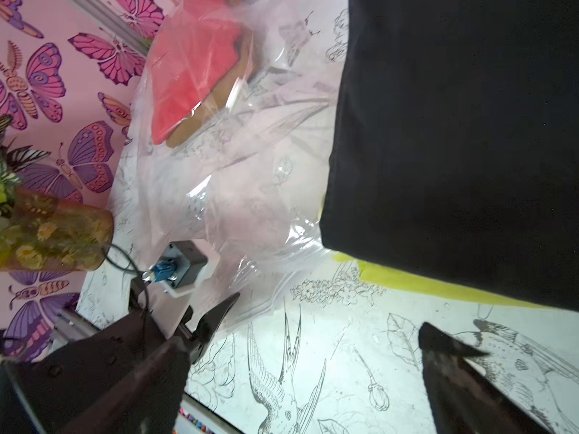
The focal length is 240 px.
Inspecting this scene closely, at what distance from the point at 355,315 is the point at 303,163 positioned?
0.197m

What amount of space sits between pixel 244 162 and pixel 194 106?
149 mm

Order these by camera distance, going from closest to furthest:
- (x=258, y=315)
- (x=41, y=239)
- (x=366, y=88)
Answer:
(x=366, y=88), (x=258, y=315), (x=41, y=239)

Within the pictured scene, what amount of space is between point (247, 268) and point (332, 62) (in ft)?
1.019

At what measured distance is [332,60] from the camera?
35.8 centimetres

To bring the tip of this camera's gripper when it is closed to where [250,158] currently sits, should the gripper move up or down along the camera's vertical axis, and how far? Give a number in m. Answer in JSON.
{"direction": "up", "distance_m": 0.141}

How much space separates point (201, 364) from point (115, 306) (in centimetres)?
28.5

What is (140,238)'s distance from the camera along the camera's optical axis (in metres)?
0.534

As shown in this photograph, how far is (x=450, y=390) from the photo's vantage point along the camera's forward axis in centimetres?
7.5

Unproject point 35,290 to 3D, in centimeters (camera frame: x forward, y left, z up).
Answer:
(62.3, 61.0, -16.6)

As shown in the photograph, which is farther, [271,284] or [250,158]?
[250,158]

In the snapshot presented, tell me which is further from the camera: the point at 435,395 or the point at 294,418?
the point at 294,418

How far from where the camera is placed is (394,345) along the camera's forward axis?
9.44 inches

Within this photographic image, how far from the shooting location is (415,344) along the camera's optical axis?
0.755ft

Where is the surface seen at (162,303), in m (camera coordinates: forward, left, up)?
(0.261, 0.131, -0.084)

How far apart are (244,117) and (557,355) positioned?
0.468 metres

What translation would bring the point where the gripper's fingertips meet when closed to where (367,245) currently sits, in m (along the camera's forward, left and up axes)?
(0.066, -0.047, 0.031)

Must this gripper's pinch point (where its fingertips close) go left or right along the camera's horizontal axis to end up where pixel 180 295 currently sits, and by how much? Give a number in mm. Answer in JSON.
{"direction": "left", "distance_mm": 107}

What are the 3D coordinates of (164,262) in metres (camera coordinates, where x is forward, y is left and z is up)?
(0.237, 0.117, -0.039)

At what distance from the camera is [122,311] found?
0.516m

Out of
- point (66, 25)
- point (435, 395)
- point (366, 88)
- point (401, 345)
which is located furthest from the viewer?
point (66, 25)

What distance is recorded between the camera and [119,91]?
73.5 centimetres

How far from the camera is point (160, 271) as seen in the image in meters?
0.231

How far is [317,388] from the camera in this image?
272mm

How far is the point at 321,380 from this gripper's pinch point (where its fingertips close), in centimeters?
21.5

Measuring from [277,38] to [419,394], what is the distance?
521 mm

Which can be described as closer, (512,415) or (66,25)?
(512,415)
